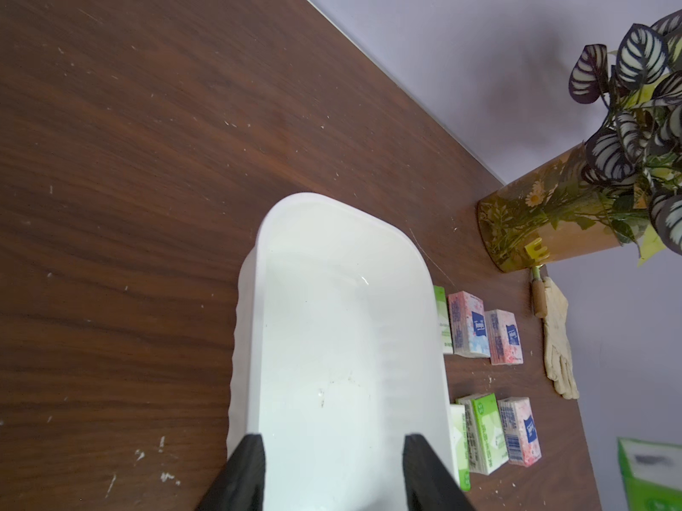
forward end effector travel left to the back-row packets	220 mm.
lateral gap from the gripper to the back-row packets	152 mm right.
